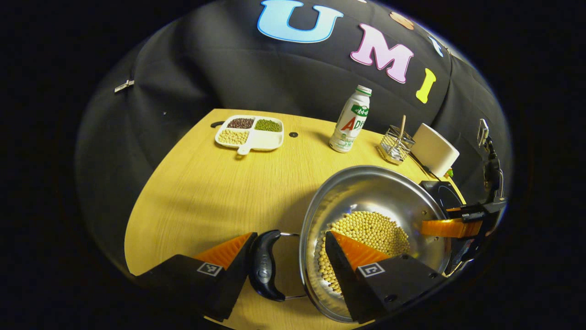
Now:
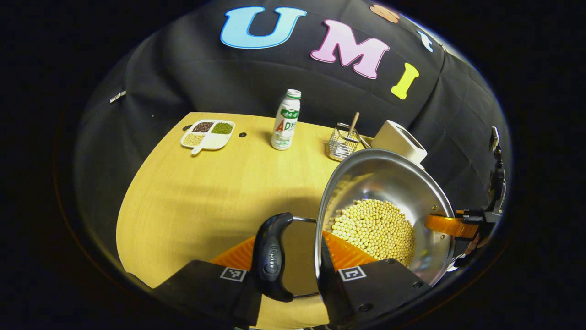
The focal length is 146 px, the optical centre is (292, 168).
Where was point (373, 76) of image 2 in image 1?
[403, 80]
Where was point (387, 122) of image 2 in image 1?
[423, 125]
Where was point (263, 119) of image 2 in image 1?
[306, 120]
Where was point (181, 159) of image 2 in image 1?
[219, 161]
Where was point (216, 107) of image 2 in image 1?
[247, 103]
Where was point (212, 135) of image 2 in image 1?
[259, 132]
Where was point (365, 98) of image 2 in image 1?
[396, 102]
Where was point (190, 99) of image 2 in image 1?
[216, 93]
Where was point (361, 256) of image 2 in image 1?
on the gripper
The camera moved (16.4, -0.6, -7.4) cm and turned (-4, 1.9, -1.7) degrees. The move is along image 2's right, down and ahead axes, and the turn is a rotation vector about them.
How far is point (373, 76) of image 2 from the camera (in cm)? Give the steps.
Same point in image 1: (403, 80)
Lens distortion: too large to triangulate
Depth ≈ 51.8 cm
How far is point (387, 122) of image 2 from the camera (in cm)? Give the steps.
Same point in image 1: (423, 125)
Lens distortion: too large to triangulate
Depth ≈ 50.9 cm
